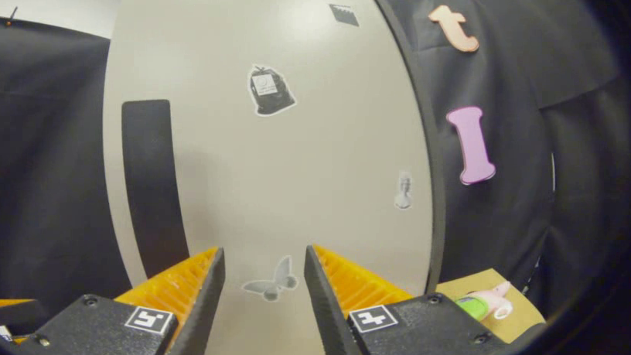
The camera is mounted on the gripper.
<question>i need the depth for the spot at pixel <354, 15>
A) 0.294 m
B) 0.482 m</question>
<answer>A</answer>
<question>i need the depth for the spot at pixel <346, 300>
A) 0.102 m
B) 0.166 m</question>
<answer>A</answer>
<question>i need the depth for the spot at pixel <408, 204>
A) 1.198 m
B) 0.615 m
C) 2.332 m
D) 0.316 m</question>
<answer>D</answer>
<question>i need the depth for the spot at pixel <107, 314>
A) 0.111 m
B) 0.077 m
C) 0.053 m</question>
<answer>C</answer>
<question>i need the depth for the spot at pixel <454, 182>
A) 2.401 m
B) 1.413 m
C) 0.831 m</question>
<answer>C</answer>
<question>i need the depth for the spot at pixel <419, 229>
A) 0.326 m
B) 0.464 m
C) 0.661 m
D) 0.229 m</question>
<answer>A</answer>
